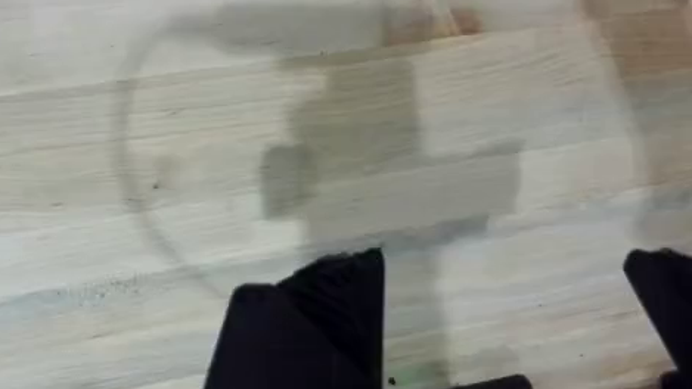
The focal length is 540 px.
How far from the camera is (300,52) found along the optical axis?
1.269ft

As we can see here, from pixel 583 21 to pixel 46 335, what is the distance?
1.529 feet

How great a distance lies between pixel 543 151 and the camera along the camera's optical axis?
416 mm

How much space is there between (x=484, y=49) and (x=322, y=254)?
0.20m

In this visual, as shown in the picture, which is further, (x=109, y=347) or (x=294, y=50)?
(x=109, y=347)

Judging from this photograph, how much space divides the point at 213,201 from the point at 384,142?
0.439 ft

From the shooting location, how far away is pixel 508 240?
1.407ft

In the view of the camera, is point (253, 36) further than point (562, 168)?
No

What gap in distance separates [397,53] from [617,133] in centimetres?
18.8

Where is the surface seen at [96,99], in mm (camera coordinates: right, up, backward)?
(-169, 64, -383)

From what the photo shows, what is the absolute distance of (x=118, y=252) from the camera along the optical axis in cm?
40.6

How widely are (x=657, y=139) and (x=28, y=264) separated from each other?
0.49m

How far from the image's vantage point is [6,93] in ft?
1.24

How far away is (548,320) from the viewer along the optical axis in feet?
1.47

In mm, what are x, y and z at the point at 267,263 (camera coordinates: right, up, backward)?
(-60, -53, -417)

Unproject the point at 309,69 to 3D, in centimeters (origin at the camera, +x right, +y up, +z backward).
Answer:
(-2.5, 8.8, -39.0)

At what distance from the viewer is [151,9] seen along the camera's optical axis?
14.74 inches

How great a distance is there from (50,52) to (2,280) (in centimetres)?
16.8

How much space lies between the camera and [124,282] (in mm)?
411

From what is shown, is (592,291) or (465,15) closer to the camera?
(465,15)

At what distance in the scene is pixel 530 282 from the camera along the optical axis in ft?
1.44
